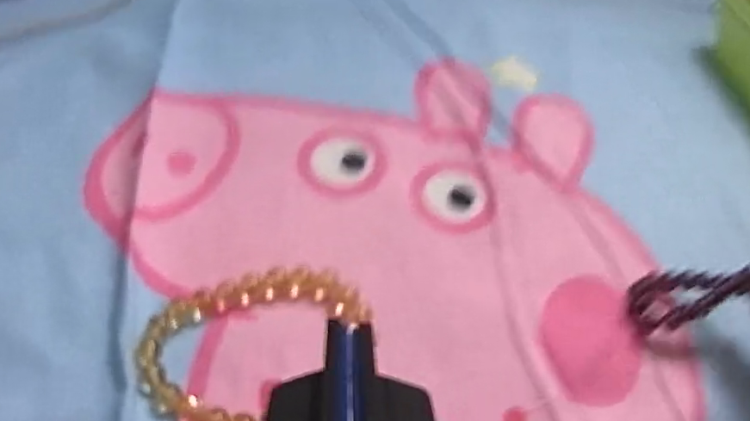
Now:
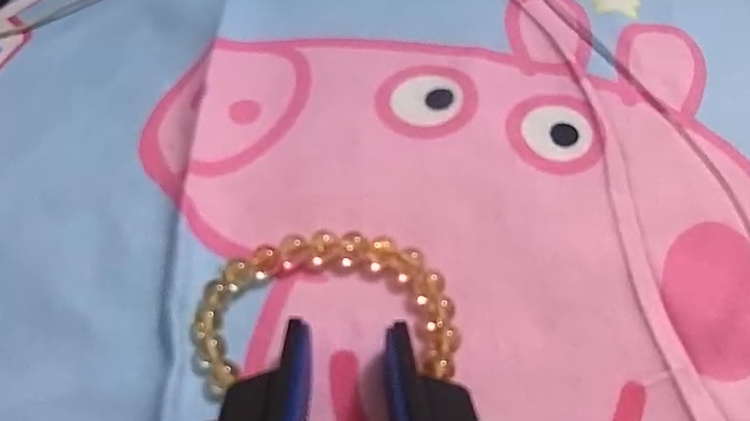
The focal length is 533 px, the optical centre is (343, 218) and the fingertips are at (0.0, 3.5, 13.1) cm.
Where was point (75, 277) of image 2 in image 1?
[28, 310]
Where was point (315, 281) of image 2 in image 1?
[246, 320]
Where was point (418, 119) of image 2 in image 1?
[335, 178]
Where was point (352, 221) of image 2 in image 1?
[278, 268]
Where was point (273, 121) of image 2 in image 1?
[207, 173]
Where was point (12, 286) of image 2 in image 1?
out of view
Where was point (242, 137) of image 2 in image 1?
[179, 186]
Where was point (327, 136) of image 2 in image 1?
[255, 190]
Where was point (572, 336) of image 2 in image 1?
[463, 371]
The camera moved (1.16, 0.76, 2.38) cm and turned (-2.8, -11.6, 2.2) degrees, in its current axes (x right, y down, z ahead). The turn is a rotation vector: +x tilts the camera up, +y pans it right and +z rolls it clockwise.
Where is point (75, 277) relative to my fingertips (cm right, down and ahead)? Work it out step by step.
Same point in image 1: (28, 310)
Lens distortion: too large to triangulate
Depth ≈ 14.7 cm
Right of the camera ≈ -8.2 cm
Down from the camera ≈ 1.8 cm
Offset = (right, down, depth) − fingertips = (-8.2, 1.8, 14.7) − (0.0, 3.5, 13.1) = (-8.2, -1.7, 1.6) cm
If I closed now, would that point be between the fingertips? no
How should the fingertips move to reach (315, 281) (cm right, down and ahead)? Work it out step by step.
Same point in image 1: (246, 320)
Lens distortion: small
Corrected for the turn = (246, 320) rotated by (2.8, 11.6, -2.2) degrees = (359, 293)
Disparity in x = 359 − 315 = 44 px
Pixels from centre = 359 − 343 = 16 px
Depth = (focal length × move right − pixels from centre × move ahead) / disparity = (533 × 1.16 − 16 × 2.38) / 44 = (618.28 − 38.08) / 44 = 580.2 / 44 = 13.2 cm
Right of the camera = (x − centre x) × depth / focal length = (315 − 343) × 13.2 / 533 = -0.7 cm
Down from the camera = (y − centre y) × depth / focal length = (281 − 218) × 13.2 / 533 = 1.6 cm
Offset = (right, down, depth) − fingertips = (-0.7, 1.6, 13.2) − (0.0, 3.5, 13.1) = (-0.7, -1.9, 0.1) cm
If I closed now, would that point be between the fingertips? maybe
